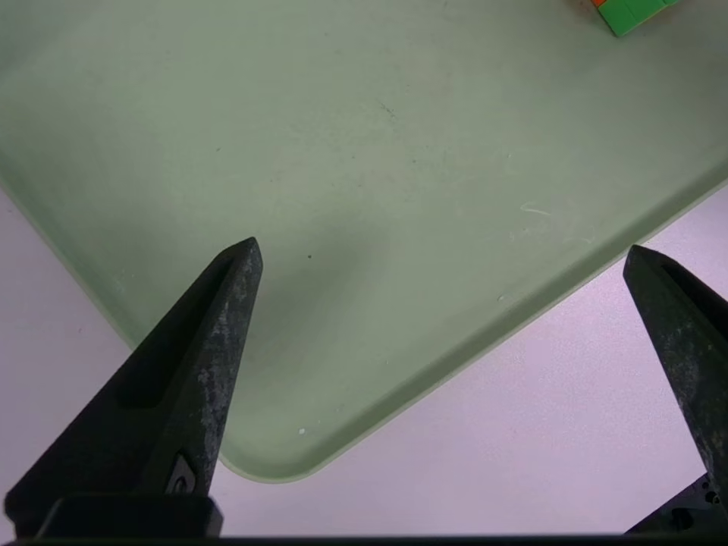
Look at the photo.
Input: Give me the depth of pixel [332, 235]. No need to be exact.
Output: 0.24 m or so.
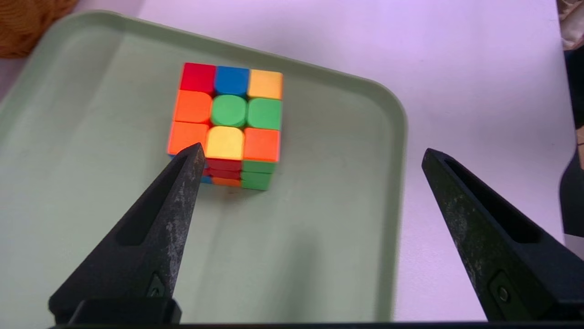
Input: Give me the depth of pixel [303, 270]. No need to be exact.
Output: 0.19 m or so.
